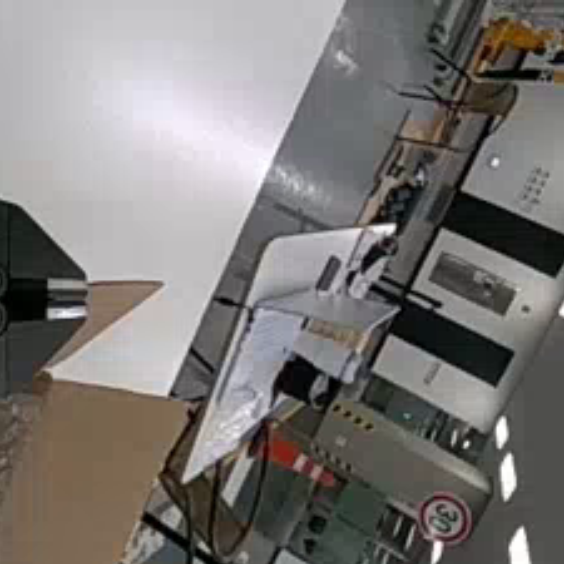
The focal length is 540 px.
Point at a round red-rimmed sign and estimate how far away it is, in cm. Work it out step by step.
Pixel: (444, 517)
Edge pixels: (426, 501), (463, 538)
Span in pixels = sqrt((463 - 426)^2 + (538 - 501)^2) = 52 px
Physical span: about 43.6 cm
Distance from the camera = focal length * physical span / span in pixels = 540 * 43.6 / 52 = 452.8 cm
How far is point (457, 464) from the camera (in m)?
8.056
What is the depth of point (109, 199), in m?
0.403
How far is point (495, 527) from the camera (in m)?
6.639
